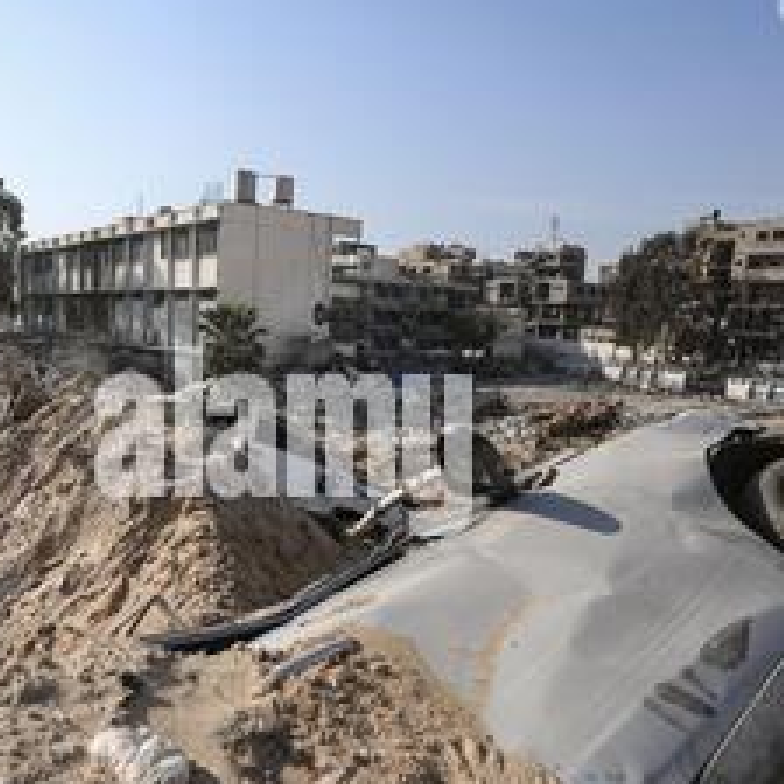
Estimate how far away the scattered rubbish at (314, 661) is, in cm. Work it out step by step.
Edge pixels: (262, 683), (357, 640)
Real size ~ 37.4 cm
Apparent size = sqrt((357 - 262)**2 + (683 - 640)**2) = 104 px
Focal length ~ 810 px
Depth = focal length * real size / apparent size = 810 * 37.4 / 104 = 291.3 cm
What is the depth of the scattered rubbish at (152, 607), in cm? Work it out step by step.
Edge pixels: (124, 630), (182, 618)
Real size ~ 36.6 cm
Apparent size = sqrt((182 - 124)**2 + (630 - 618)**2) = 59 px
Depth = focal length * real size / apparent size = 810 * 36.6 / 59 = 502.5 cm
